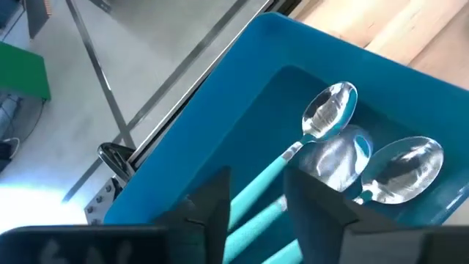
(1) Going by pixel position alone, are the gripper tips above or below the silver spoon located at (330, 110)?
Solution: In the 2D image, the gripper tips are below the silver spoon located at (330, 110).
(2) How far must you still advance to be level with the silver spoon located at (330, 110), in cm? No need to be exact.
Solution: Something like 10 centimetres.
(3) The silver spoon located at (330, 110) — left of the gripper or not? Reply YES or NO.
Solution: NO
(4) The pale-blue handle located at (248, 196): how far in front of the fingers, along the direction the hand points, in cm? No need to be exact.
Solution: Approximately 9 centimetres.
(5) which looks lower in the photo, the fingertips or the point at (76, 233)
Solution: The point at (76, 233) is lower in the photo.
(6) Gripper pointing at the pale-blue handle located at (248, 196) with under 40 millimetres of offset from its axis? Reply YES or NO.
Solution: NO
